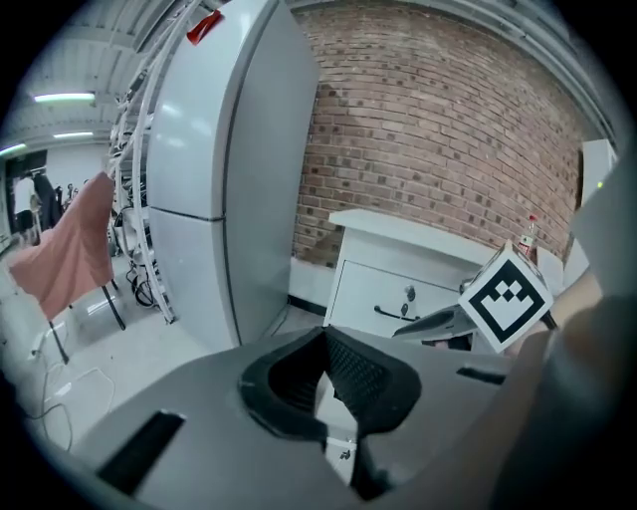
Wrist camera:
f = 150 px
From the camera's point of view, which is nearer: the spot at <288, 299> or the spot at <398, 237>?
Should be the spot at <398, 237>.

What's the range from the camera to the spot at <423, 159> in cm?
That's 60.4 cm.

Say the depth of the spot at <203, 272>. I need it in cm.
Around 39.1 cm.

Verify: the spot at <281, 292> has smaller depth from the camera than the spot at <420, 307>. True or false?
false

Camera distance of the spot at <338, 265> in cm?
Depth: 32.6 cm.

